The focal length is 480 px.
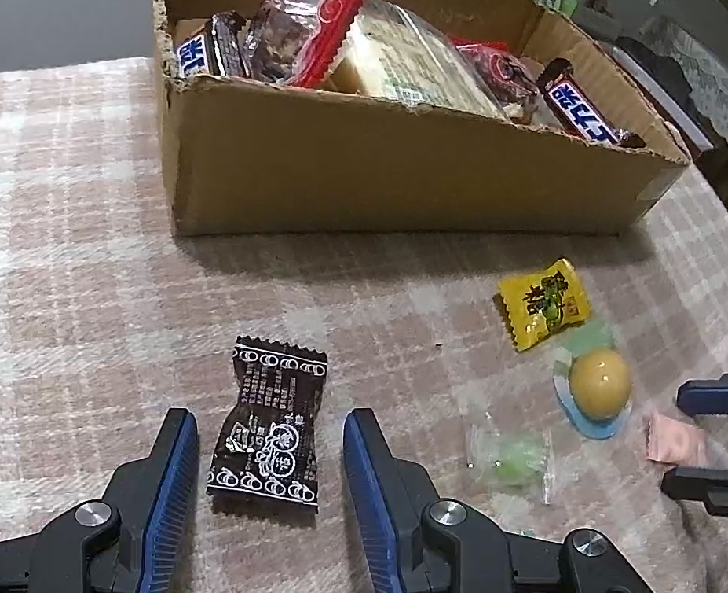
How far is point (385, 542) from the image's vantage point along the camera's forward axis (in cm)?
7.6

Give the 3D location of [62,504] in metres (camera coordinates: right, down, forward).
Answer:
(-0.074, 0.054, 0.097)

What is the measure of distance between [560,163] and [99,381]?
0.569 ft

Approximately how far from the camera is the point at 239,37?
16.8cm

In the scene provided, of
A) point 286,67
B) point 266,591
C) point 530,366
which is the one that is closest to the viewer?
point 266,591

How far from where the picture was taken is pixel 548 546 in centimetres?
7.6

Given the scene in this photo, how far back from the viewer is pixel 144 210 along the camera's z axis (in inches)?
6.11

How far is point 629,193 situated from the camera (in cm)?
20.9

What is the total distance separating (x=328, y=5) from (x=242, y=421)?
0.418 feet

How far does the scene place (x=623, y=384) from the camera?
0.17 m

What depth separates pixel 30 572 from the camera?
2.04 inches

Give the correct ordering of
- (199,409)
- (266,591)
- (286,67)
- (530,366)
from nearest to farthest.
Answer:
(266,591) < (199,409) < (286,67) < (530,366)

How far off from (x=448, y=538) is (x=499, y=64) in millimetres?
238

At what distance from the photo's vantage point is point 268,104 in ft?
0.37

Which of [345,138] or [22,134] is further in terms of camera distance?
[22,134]

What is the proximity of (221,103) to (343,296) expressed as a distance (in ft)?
0.26

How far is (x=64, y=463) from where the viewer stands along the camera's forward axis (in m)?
0.10

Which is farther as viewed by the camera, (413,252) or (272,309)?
(413,252)

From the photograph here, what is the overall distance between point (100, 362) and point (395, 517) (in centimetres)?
9.3

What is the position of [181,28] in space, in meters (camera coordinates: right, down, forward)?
(-0.092, -0.146, 0.219)

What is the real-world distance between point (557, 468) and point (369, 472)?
0.10 metres

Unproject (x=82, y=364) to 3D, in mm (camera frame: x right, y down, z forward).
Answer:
(-79, 20, 119)

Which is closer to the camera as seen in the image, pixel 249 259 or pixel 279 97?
pixel 279 97
